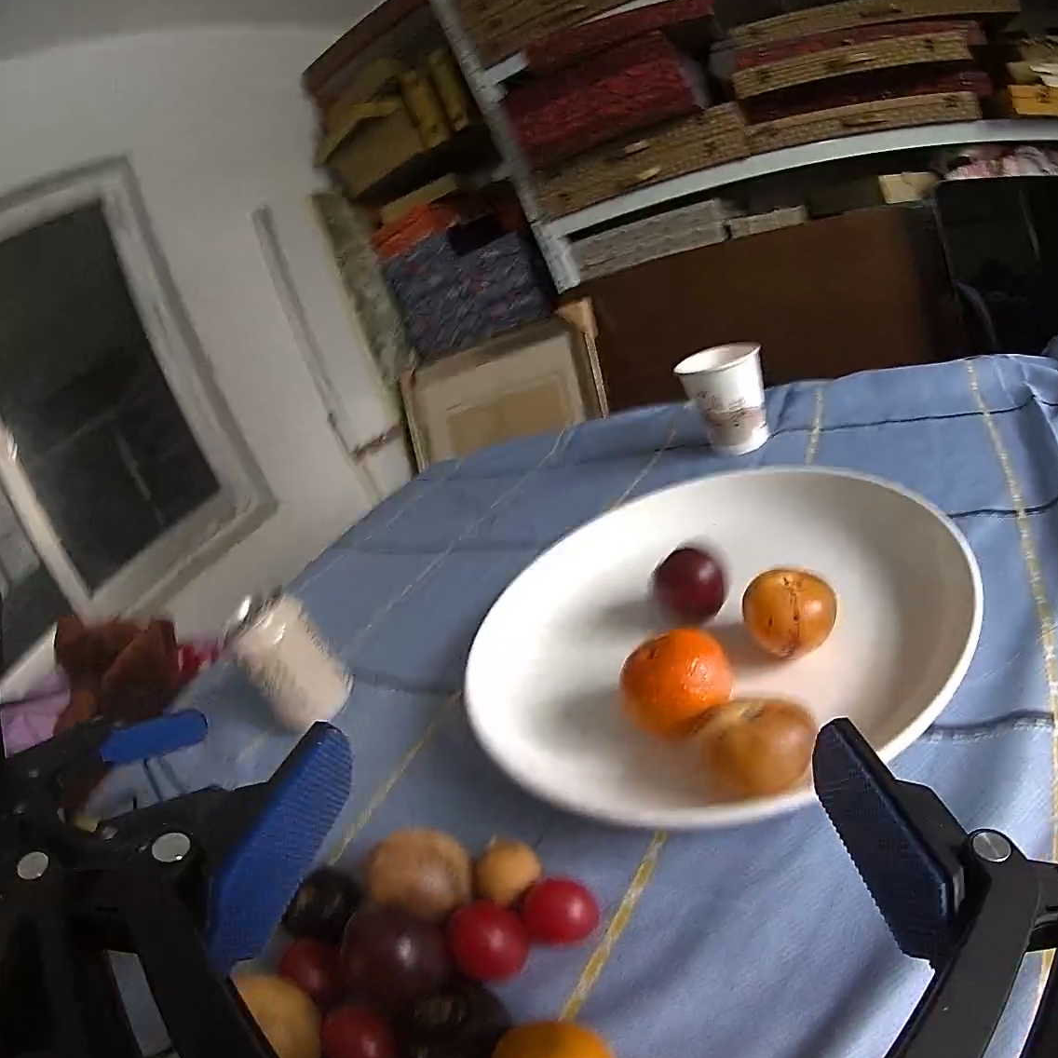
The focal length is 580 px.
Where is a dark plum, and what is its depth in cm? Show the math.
Position in the image: (688, 582)
Opposite edges: (666, 558), (718, 611)
Span in the image = sqrt((718 - 666)^2 + (611 - 558)^2) = 74 px
Physical span ≈ 3.9 cm
Depth = focal length * physical span / span in the image = 580 * 3.9 / 74 = 30.6 cm
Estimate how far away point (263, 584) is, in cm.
135.4
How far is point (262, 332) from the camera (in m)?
1.313
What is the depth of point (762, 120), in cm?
93.7
